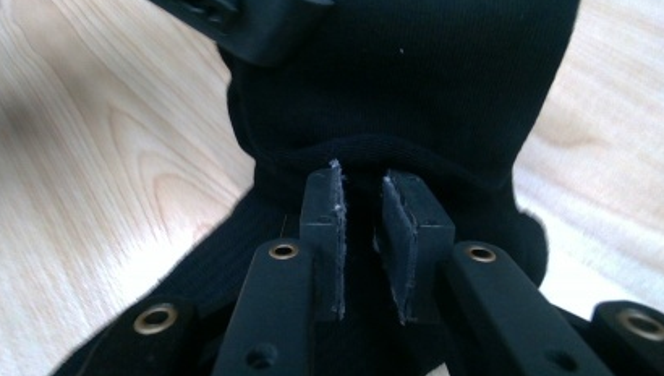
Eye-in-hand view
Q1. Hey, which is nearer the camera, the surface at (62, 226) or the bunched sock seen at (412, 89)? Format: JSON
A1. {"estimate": "bunched sock seen at (412, 89)"}

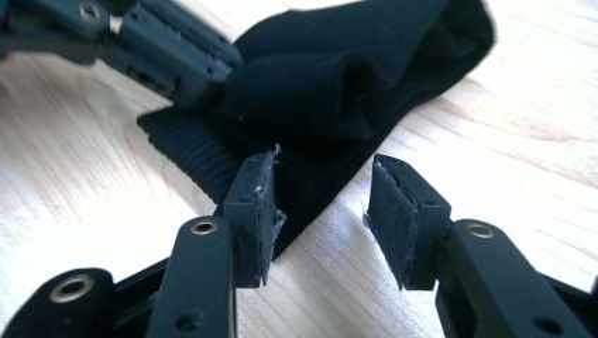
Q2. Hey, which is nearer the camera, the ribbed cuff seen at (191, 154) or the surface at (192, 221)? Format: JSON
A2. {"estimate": "surface at (192, 221)"}

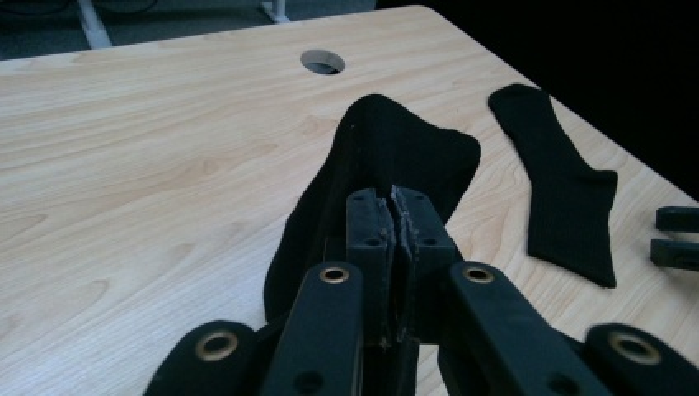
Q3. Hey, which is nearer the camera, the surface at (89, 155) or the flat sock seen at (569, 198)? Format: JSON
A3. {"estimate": "surface at (89, 155)"}

